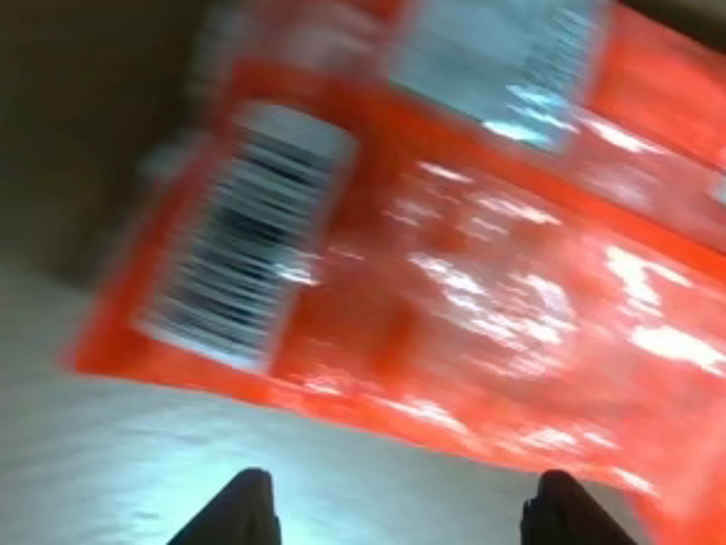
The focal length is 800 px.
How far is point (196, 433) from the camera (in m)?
0.160
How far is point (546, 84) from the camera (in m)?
0.130
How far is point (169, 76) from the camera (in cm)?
15.2
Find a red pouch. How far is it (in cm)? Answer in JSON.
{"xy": [531, 245], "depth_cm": 13.0}
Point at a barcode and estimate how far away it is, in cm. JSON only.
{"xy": [223, 301], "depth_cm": 12.8}
